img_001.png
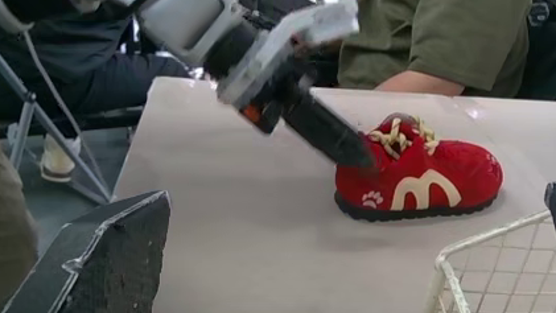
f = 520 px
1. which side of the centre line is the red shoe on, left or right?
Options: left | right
right
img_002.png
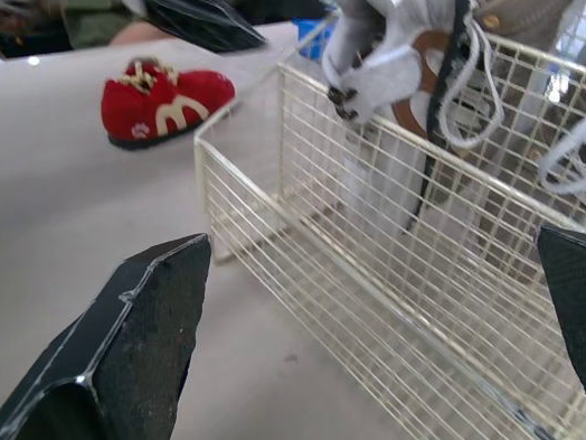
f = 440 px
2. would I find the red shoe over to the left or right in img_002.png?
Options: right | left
left
